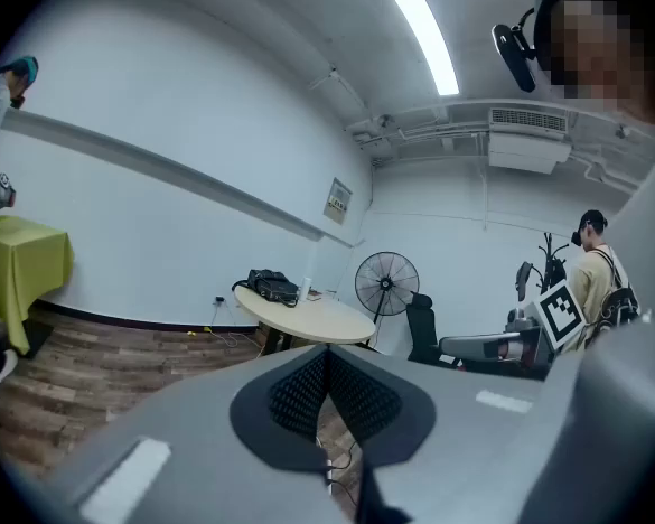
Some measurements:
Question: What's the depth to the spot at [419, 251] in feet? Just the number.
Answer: 6.9

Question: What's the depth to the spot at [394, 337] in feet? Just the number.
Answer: 6.5

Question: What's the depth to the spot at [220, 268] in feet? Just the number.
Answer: 4.8

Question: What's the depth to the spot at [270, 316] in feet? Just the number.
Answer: 2.4

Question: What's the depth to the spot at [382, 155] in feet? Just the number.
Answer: 8.3

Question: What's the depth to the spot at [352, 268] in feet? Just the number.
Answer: 8.6

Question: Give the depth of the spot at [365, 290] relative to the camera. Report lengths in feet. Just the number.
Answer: 6.9

